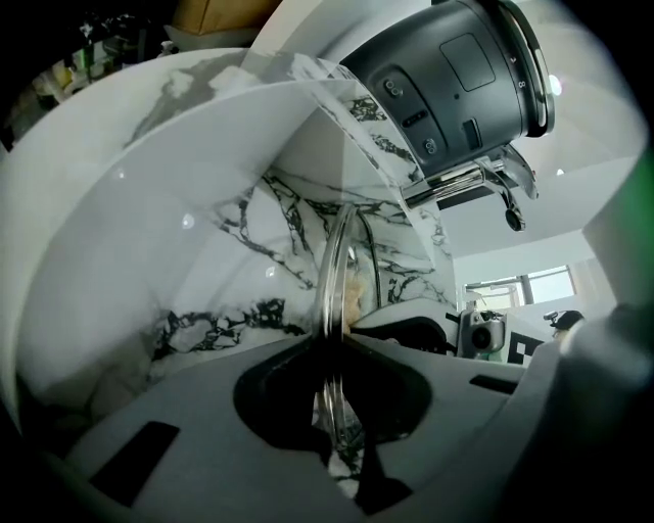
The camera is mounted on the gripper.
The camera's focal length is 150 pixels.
Give me the range from the camera to pixel column 213, row 338. (Unit: centimetres) 13.5 centimetres or so.
Can you measure pixel column 243, row 340 to pixel column 422, row 147? (Unit: centimetres) Looks like 72.1 centimetres.
So how far away from us is pixel column 297, row 265 in this picture? (Unit: centimetres) Somewhere near 23.0 centimetres.
